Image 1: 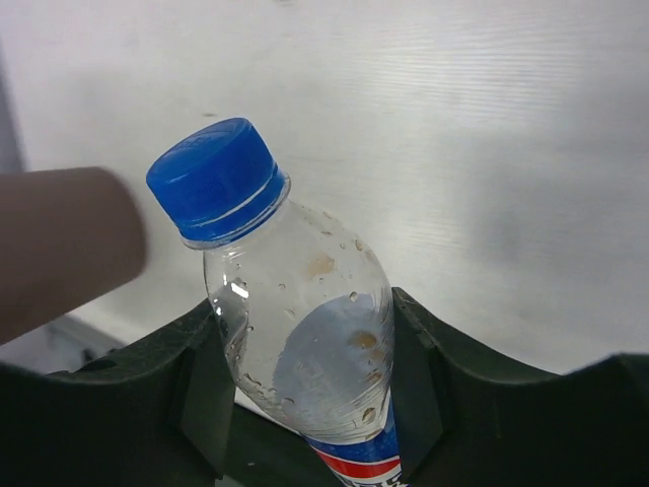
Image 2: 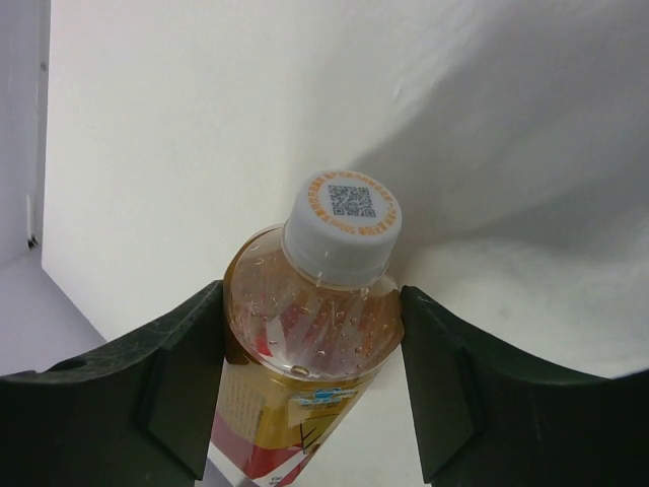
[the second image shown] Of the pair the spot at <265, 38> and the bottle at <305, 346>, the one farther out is the spot at <265, 38>.
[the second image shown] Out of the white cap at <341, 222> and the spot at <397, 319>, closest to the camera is the white cap at <341, 222>.
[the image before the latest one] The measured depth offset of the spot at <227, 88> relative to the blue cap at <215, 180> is 0.272 m.
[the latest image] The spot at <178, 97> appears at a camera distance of 0.208 m.
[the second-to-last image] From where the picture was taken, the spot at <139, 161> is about 0.459 m away.
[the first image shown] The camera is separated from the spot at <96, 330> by 0.640 m.
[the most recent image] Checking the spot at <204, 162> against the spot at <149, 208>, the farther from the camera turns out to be the spot at <149, 208>.
